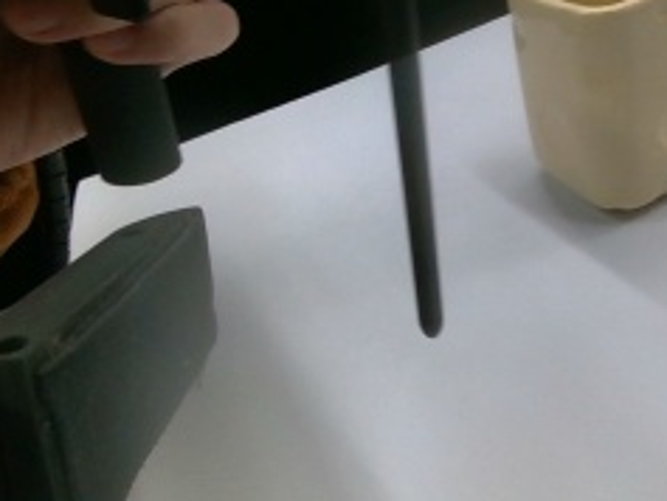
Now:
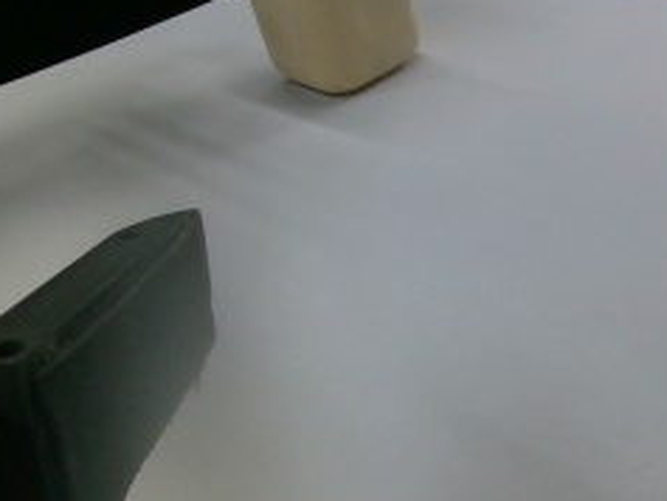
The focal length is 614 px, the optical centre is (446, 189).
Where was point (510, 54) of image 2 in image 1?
out of view
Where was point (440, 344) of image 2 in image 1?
out of view
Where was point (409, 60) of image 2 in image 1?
out of view
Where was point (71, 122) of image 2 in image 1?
[314, 182]
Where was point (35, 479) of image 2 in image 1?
on the gripper
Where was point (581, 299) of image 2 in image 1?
out of view
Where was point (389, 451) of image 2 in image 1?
out of view
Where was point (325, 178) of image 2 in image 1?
[597, 355]
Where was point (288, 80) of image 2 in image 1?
[548, 171]
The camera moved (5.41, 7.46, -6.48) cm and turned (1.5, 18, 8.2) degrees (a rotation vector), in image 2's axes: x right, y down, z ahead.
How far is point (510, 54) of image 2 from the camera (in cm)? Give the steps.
Match in image 1: out of view, so can't triangulate
Estimated depth ≈ 39.5 cm
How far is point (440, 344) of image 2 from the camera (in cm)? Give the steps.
Match in image 1: out of view, so can't triangulate
Estimated depth ≈ 21.5 cm
